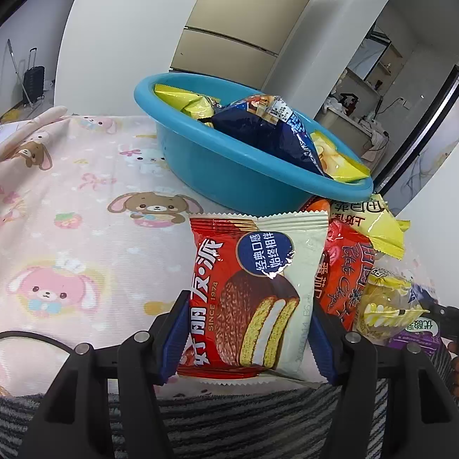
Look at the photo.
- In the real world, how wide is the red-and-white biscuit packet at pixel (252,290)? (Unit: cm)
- 5.9cm
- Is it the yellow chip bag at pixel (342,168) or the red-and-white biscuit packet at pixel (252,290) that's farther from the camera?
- The yellow chip bag
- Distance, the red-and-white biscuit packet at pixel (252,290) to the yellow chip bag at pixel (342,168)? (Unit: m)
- 0.220m
